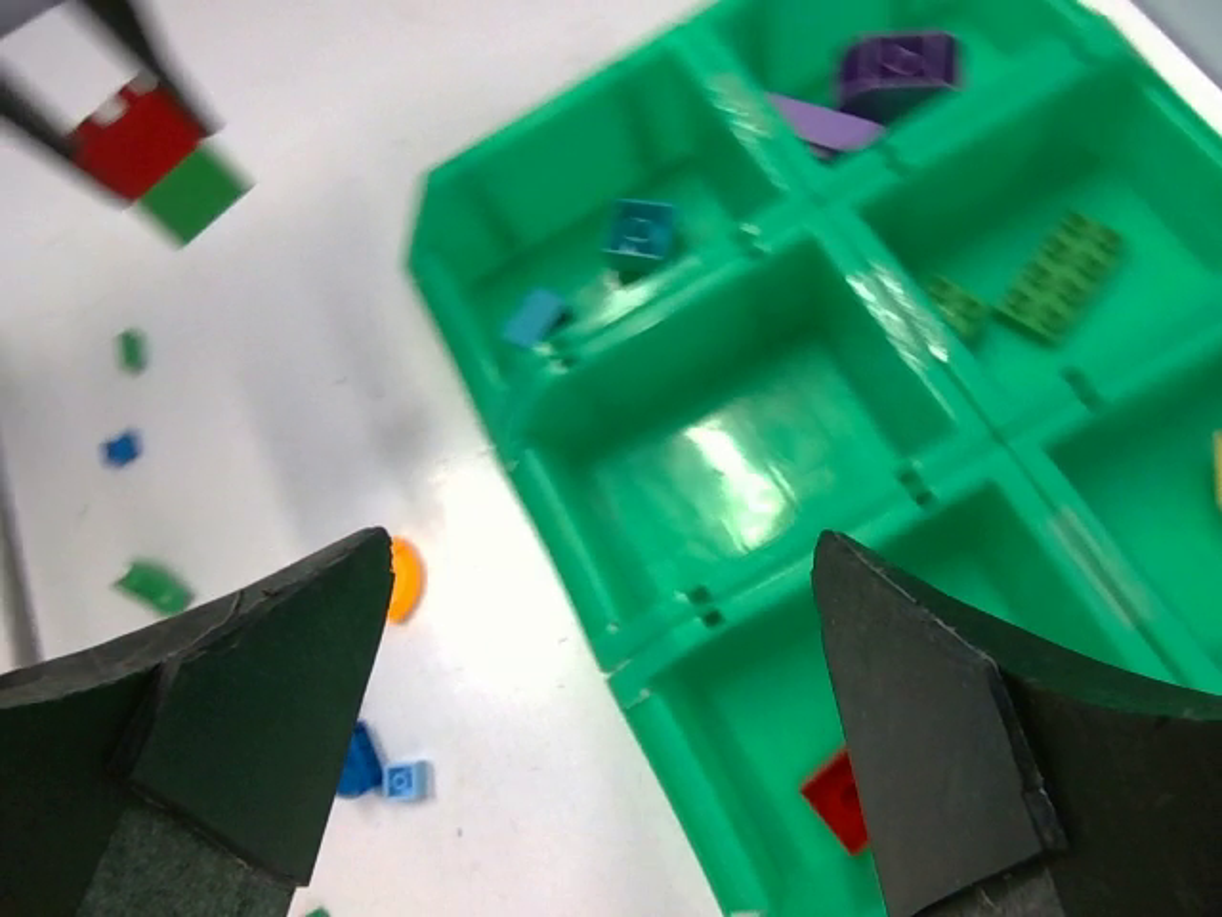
If a scanner swept across the photo starting from its right edge, which would it reach first, the green brick at pixel (201, 190) or the red lego at pixel (829, 791)?

the red lego

If the camera image were flipped horizontally, on which side of the green brick at pixel (201, 190) would the purple brick at pixel (892, 71) appear, right or left?

left

If the robot collected items in top-down order as shown in the photo, which of the purple brick at pixel (892, 71) or the red lego at pixel (829, 791) would be collected later?

the red lego

